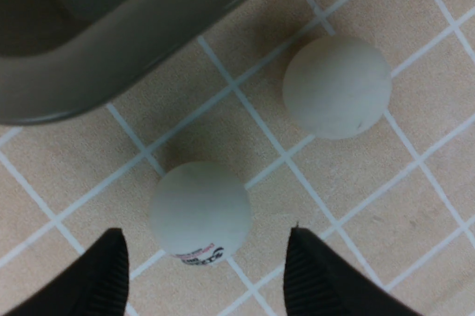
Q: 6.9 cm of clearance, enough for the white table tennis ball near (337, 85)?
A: Yep
